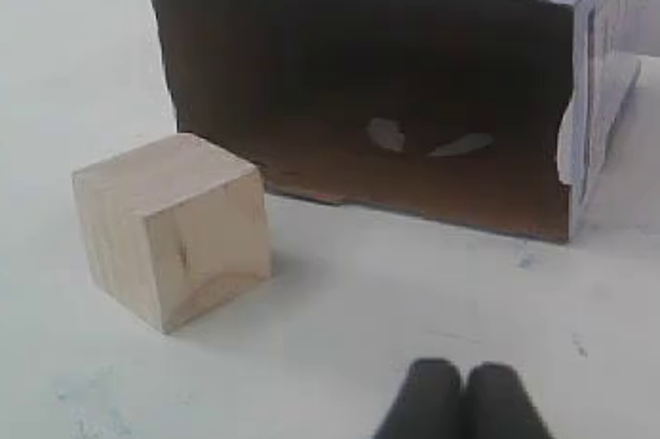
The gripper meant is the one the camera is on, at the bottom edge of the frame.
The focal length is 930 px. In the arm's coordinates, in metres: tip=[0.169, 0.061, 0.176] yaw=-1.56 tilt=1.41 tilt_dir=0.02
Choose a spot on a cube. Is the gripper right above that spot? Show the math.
Cube: pixel (172, 230)
Going straight down, the gripper lands: below the image
Offset right in the image ≈ -0.129 m
Offset up in the image ≈ 0.255 m
Image right, in the arm's axes = (cos(yaw), sin(yaw)) = (cos(-1.56), sin(-1.56)) = (0.011, -1.000)
Image up, in the arm's axes = (-sin(yaw), cos(yaw)) = (1.000, 0.011)
Move = offset right × image right + offset up × image up = -0.129 × (0.011, -1.000) + 0.255 × (1.000, 0.011) = (0.254, 0.132) m
Target = tip + move = (0.169, 0.061) + (0.254, 0.132) = (0.423, 0.193) m
Distance to move = √(0.254² + 0.132²) = 0.286 m
Lined up (within 0.02 m)? 0.286 ≥ 0.02, so no
